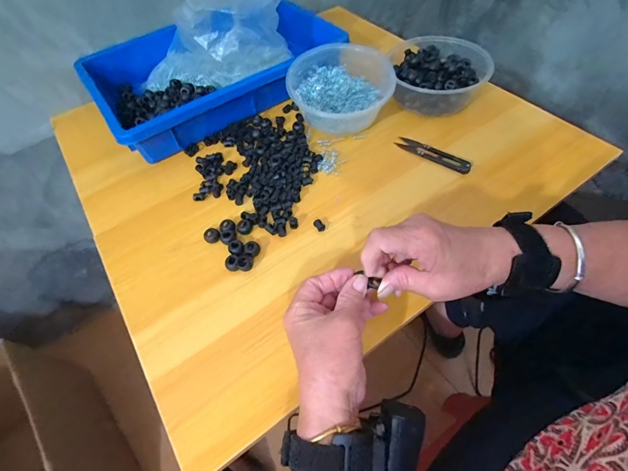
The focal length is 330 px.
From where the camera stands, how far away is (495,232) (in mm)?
272

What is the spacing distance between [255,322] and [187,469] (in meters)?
0.125

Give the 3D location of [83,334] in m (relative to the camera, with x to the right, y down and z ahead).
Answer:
(-0.607, 0.261, 0.872)

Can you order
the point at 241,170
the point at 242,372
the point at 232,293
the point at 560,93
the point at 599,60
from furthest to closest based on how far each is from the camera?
the point at 560,93
the point at 599,60
the point at 241,170
the point at 232,293
the point at 242,372

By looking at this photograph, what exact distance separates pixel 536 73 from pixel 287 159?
31.12 inches

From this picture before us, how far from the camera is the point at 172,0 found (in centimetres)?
53.4

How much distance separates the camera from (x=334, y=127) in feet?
1.516

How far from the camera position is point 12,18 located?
1.498ft

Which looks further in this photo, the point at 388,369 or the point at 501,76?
the point at 501,76

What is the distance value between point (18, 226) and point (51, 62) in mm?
324

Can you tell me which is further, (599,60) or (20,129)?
(599,60)

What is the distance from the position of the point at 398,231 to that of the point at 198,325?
0.688ft

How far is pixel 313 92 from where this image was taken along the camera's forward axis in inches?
18.44

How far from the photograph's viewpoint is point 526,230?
0.265 meters

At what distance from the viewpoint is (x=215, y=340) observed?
1.023ft

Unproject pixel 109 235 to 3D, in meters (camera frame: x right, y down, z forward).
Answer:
(-0.247, 0.000, 0.400)

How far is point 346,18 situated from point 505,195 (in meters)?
0.475

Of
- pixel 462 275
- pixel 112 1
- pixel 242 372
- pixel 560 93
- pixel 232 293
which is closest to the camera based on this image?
pixel 462 275

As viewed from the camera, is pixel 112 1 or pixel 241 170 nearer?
pixel 241 170

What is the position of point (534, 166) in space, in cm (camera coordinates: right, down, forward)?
(28.3, -8.8, 42.5)

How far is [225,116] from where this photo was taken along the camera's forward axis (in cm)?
49.3

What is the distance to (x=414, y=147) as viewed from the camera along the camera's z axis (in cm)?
44.8

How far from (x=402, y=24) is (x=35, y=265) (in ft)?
3.366
